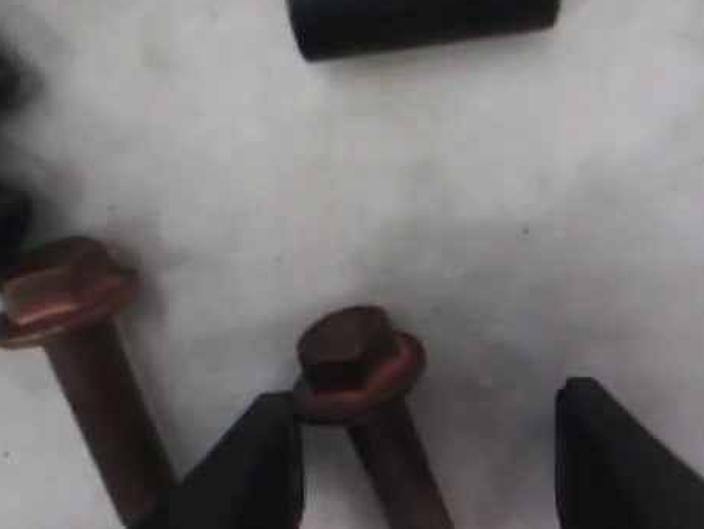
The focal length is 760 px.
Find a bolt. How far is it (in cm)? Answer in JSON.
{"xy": [64, 290], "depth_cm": 10.1}
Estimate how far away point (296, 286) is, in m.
0.114
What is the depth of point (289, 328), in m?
0.116
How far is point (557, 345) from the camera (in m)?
0.118
